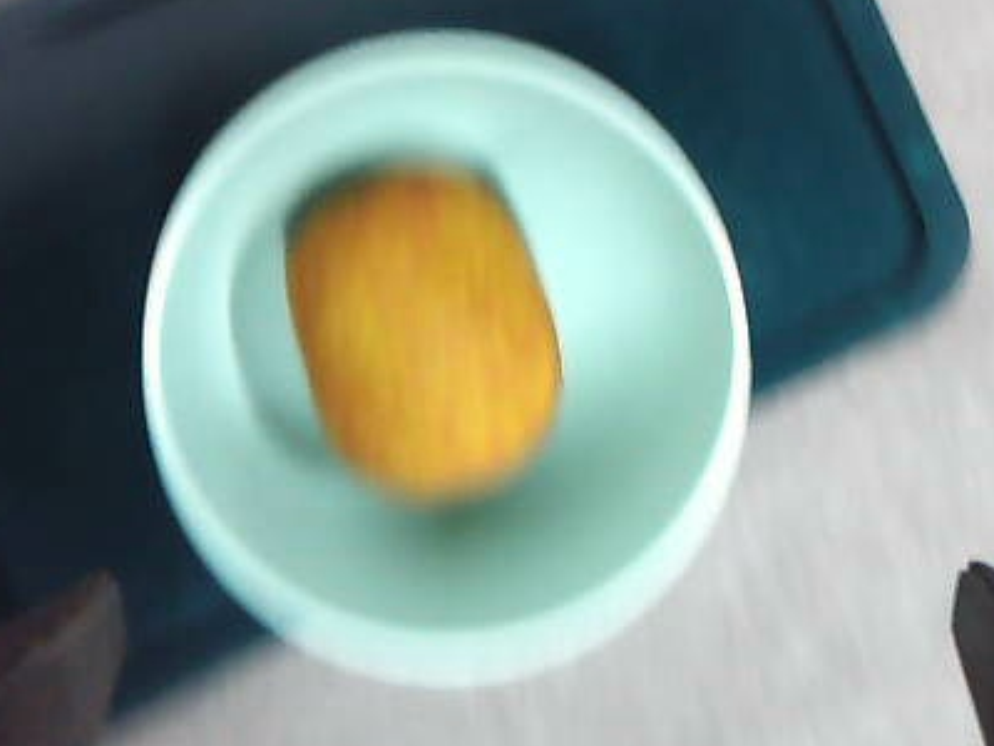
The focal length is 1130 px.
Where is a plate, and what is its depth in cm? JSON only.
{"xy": [724, 31], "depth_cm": 29.8}
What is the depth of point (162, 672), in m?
0.269
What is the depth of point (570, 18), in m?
0.293
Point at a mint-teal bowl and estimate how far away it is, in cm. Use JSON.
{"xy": [478, 612], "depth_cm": 23.9}
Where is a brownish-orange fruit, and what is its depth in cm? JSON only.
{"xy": [421, 329], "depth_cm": 23.9}
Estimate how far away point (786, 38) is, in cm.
30.0
